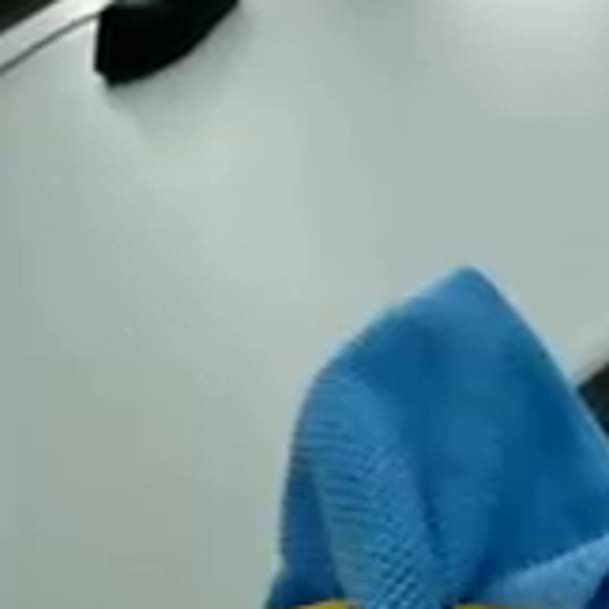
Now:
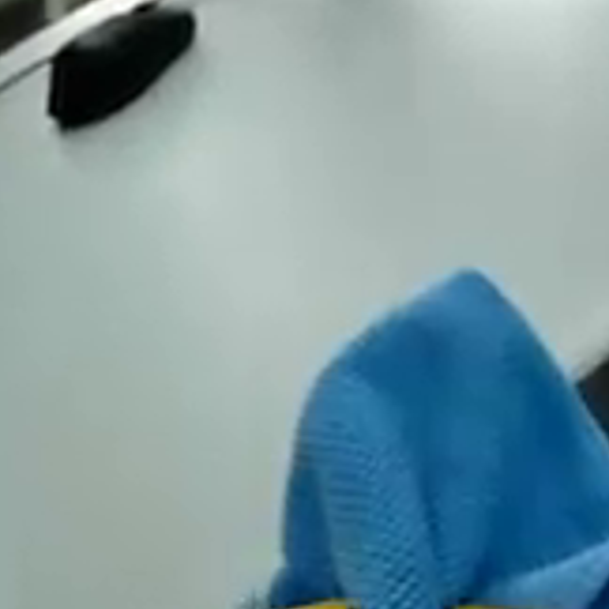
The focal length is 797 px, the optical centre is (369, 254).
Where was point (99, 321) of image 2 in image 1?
[137, 280]
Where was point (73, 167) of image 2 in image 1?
[104, 132]
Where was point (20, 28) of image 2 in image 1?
out of view
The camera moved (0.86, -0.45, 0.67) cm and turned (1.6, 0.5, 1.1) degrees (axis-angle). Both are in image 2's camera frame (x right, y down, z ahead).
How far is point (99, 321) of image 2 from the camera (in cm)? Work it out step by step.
Match in image 1: (137, 280)
Lens distortion: too large to triangulate
Estimated depth: about 23.9 cm
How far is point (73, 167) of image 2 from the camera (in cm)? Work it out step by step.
Match in image 1: (104, 132)
Lens distortion: too large to triangulate
Estimated depth: about 33.7 cm
